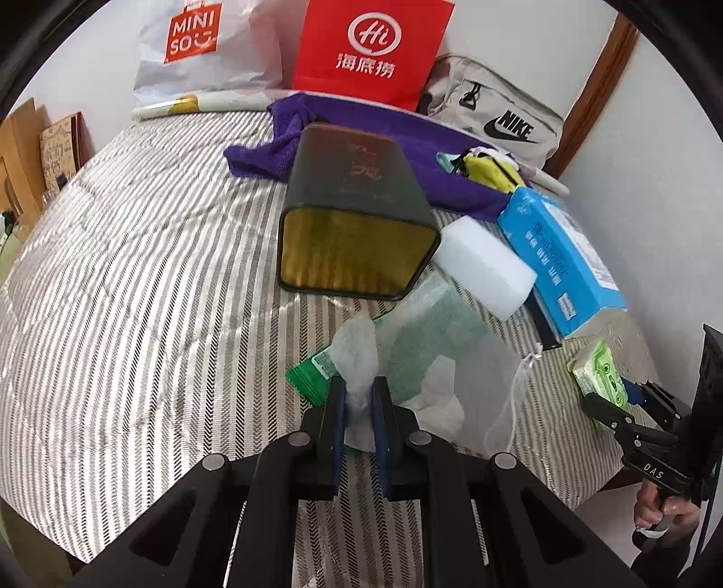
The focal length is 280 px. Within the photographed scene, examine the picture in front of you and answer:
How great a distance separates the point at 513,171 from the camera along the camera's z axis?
0.989 ft

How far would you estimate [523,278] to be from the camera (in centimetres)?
18.0

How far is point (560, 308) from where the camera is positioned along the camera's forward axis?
20.2 cm

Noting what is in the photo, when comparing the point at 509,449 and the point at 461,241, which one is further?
the point at 461,241

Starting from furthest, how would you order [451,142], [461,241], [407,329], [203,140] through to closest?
[451,142], [203,140], [461,241], [407,329]

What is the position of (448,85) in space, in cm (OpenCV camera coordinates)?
(16.9, -42.4, 36.5)

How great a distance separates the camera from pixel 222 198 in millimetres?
194

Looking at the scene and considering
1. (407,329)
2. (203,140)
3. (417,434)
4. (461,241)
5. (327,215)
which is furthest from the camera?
(203,140)

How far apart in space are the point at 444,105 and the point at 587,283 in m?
0.430

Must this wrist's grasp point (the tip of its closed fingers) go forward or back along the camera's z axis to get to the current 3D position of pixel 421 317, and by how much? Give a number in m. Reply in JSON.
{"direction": "forward", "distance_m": 0.039}

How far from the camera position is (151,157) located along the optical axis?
0.691 ft

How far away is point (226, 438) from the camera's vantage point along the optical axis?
0.360ft

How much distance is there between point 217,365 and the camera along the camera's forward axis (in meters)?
0.127

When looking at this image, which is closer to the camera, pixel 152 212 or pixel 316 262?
pixel 316 262

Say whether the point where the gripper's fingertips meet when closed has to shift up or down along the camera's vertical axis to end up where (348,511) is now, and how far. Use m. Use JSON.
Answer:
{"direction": "down", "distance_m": 0.057}

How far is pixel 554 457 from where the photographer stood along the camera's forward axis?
0.465ft

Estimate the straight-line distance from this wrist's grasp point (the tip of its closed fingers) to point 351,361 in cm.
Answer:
1.2

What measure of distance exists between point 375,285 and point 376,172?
0.067 meters

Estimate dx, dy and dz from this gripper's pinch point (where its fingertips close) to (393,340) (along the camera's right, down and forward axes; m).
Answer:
(0.021, -0.020, 0.022)

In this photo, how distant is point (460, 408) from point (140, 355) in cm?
17.7

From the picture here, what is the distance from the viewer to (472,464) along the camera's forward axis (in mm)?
68

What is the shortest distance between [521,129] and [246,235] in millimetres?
553

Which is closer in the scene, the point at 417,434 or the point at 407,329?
the point at 417,434

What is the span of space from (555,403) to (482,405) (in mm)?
80

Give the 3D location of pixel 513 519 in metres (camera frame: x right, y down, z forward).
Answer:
(0.036, 0.047, 0.043)

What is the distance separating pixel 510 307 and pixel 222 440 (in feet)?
0.654

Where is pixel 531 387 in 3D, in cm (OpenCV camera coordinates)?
(12.8, 5.4, 16.9)
